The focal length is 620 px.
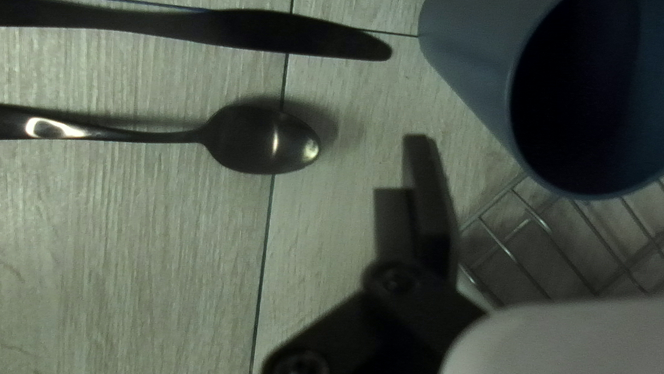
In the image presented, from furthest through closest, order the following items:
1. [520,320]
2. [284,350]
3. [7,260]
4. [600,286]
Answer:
[600,286] > [7,260] > [284,350] > [520,320]

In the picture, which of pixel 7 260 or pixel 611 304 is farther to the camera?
pixel 7 260

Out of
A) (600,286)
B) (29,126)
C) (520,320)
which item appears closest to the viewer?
(520,320)

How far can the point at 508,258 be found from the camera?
16.69 inches

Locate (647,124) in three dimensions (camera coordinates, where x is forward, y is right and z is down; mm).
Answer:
(267, 137, -27)

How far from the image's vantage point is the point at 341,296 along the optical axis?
416mm

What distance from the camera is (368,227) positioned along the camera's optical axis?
0.399 metres

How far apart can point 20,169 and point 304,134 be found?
153mm

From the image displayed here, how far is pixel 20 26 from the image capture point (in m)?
0.316

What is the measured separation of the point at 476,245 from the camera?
1.364 ft

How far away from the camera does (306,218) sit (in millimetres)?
388

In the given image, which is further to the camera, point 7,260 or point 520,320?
point 7,260

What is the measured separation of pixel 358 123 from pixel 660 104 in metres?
0.164

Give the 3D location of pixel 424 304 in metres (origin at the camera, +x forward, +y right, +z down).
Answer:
(0.103, 0.015, 0.019)

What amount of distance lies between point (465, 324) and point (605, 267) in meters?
0.392

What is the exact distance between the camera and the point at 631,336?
0.255ft

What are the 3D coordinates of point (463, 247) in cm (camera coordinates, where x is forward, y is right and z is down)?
(41.4, 8.7, 4.0)

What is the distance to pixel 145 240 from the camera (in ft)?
1.232

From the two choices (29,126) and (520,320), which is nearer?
(520,320)

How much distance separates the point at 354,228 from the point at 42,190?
0.180 m

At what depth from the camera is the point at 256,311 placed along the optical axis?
1.347 feet

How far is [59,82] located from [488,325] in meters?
0.306

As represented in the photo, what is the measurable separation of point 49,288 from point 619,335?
14.23 inches
